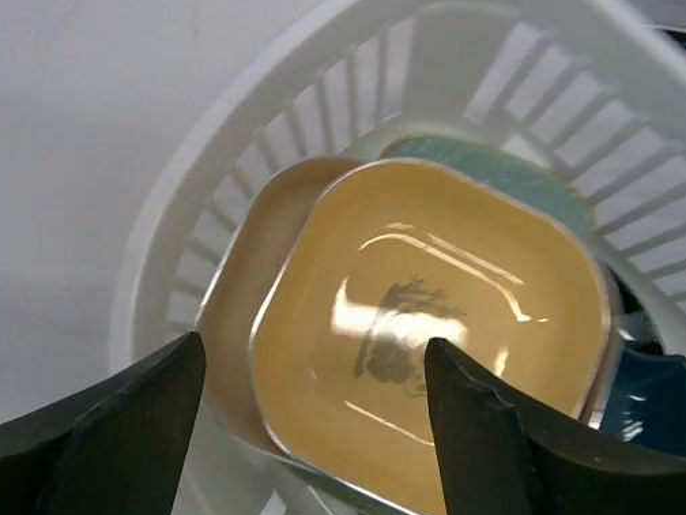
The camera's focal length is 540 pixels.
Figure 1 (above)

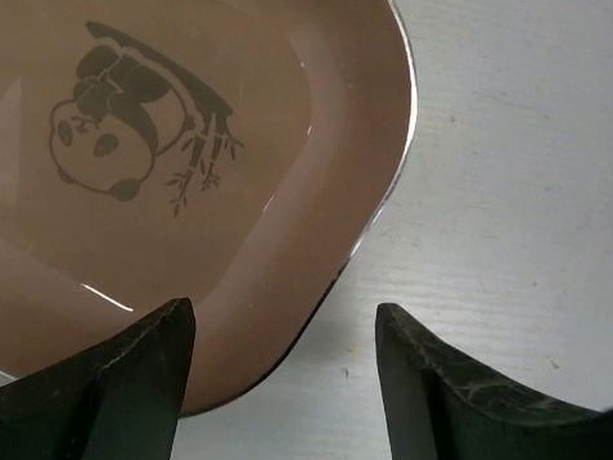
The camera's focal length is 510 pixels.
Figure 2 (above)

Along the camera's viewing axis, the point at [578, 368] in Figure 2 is 191 mm out.
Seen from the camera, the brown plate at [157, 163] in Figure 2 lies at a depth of 164 mm.
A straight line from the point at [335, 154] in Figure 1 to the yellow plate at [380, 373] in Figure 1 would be 181 mm long.
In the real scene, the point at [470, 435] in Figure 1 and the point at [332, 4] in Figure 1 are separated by 222 mm, point to point.
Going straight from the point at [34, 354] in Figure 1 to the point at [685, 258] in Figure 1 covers 450 mm.
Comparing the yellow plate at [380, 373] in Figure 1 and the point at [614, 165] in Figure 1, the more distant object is the point at [614, 165] in Figure 1.
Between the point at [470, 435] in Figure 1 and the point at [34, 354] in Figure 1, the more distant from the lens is the point at [34, 354] in Figure 1.
